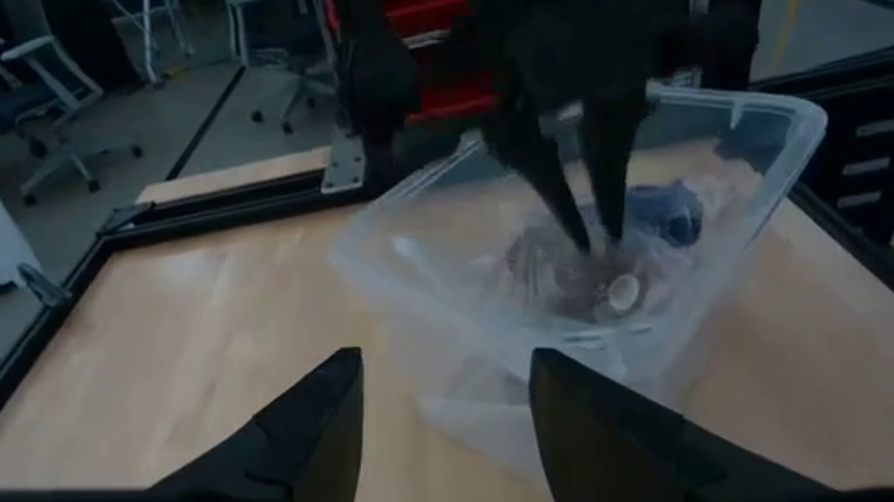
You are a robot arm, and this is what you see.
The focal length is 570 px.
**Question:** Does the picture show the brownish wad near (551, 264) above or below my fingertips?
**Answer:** above

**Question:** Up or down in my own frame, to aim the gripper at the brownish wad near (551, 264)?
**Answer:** down

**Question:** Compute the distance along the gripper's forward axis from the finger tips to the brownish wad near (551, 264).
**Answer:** around 224 millimetres

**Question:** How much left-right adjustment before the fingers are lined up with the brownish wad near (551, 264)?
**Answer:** right: 80 millimetres

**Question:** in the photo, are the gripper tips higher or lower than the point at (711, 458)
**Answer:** higher

